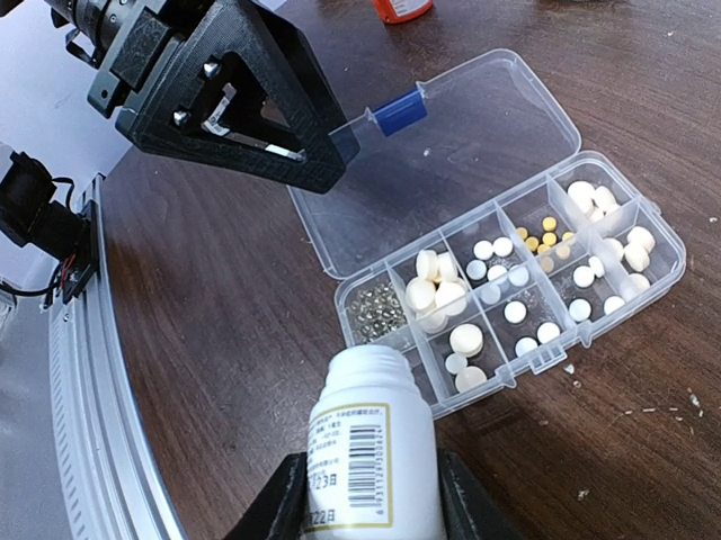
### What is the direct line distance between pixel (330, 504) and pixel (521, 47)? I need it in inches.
10.5 inches

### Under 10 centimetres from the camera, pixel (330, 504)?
yes

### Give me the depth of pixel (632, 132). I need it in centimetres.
14.7 centimetres

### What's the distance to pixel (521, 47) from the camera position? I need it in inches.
8.3 inches

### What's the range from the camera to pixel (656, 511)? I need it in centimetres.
8.0 centimetres

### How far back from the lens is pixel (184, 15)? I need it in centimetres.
10.7 centimetres

